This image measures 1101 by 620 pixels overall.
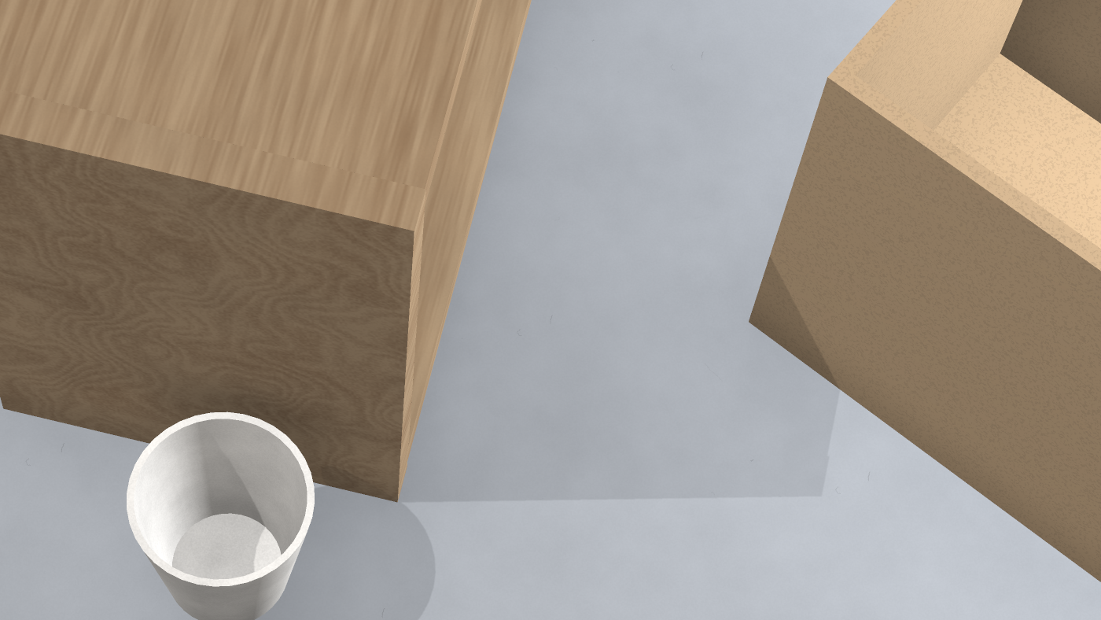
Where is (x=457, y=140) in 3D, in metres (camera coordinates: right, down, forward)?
(-0.043, -0.078, 1.258)

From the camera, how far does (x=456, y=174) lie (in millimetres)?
1250

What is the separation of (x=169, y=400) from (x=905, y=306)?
0.311 m

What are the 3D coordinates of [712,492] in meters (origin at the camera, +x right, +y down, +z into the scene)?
(0.072, 0.081, 1.210)

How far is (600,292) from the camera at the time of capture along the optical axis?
1.249m

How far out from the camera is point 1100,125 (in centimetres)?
130.3

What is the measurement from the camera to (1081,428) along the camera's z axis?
1117mm

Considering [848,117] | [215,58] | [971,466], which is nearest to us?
[215,58]

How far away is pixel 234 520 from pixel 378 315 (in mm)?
191

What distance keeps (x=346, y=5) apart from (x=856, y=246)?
254mm

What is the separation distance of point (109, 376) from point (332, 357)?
0.120 m

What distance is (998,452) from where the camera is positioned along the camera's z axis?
46.45 inches

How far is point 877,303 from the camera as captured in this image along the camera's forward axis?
1.155 m

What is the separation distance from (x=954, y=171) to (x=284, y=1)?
0.854ft

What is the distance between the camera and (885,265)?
1.127m

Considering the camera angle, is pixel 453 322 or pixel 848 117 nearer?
pixel 848 117

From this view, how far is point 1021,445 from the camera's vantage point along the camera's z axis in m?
1.162

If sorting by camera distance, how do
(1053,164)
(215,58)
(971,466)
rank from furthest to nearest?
(1053,164), (971,466), (215,58)

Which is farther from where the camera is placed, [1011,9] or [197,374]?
[1011,9]

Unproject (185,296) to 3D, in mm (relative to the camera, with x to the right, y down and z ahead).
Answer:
(-141, -5, 1055)

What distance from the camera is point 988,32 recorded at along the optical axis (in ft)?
4.103

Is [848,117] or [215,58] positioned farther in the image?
[848,117]

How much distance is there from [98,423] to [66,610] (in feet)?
0.274
